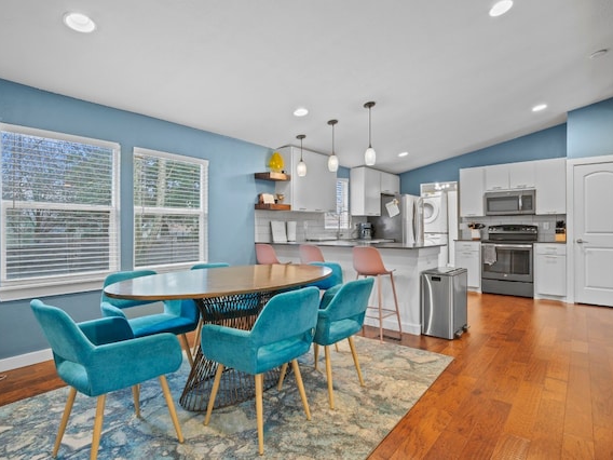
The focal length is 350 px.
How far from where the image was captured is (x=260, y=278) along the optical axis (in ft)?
7.66

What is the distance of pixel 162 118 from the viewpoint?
12.4ft

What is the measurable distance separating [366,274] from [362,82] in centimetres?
195

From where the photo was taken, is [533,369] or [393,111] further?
[393,111]

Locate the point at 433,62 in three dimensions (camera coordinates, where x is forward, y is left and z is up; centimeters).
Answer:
(327, -119, 157)

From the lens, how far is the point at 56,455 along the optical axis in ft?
5.76

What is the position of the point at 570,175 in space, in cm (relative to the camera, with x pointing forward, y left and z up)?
(514, -388, 80)

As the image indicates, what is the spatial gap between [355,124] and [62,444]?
4.23 meters

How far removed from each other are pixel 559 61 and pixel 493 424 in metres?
3.77

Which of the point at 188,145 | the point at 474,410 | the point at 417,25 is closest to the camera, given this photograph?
the point at 474,410

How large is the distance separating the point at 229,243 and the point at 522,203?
15.7 feet

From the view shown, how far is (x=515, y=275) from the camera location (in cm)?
564

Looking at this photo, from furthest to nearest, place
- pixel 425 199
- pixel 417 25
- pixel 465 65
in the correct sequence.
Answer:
pixel 425 199 > pixel 465 65 > pixel 417 25

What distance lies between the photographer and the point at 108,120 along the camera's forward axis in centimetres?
338

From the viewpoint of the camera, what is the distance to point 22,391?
2479mm

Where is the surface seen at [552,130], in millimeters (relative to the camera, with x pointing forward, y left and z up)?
(5894, -4139, 1683)

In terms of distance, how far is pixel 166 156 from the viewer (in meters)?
3.87

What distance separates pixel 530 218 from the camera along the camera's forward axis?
595 cm

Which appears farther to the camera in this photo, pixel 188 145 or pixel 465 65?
pixel 188 145

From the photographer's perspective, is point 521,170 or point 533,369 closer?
point 533,369

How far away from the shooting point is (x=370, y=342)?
11.3ft

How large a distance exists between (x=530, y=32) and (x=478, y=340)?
9.48 feet

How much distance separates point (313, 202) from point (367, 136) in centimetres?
125
